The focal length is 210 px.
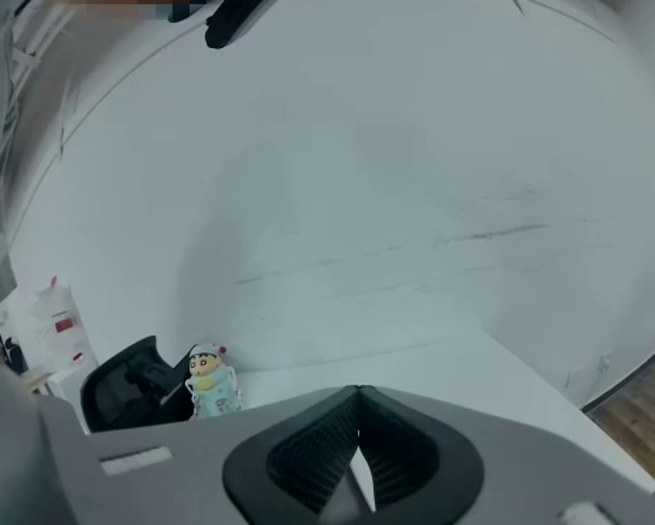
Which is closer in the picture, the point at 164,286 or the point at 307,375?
the point at 307,375

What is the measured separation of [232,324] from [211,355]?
0.290 m

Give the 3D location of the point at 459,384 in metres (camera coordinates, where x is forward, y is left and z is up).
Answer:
(0.378, -0.290, -0.273)

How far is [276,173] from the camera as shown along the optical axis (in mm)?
603

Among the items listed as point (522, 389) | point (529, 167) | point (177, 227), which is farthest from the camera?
point (177, 227)

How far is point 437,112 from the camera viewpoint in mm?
509

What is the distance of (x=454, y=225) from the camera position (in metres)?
0.538

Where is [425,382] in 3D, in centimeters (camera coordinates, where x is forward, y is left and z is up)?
(42.4, -22.6, -28.5)

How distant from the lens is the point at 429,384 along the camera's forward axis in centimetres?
41.3

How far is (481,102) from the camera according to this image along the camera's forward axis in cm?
47.8

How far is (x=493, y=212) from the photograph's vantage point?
512 mm

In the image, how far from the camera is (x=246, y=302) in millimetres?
661

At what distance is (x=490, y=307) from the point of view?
539mm

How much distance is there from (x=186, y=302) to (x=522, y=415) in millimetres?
983

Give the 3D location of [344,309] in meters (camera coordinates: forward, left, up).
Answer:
(0.614, -0.048, -0.136)

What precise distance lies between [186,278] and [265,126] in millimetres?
549

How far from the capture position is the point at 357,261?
1.946ft

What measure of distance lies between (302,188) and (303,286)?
0.911 feet

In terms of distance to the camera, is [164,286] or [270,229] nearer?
[270,229]

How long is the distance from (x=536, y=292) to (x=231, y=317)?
1.026 metres

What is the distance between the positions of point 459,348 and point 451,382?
15.1cm

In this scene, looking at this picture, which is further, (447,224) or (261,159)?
(261,159)

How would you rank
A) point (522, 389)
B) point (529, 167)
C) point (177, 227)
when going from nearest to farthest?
point (522, 389) → point (529, 167) → point (177, 227)
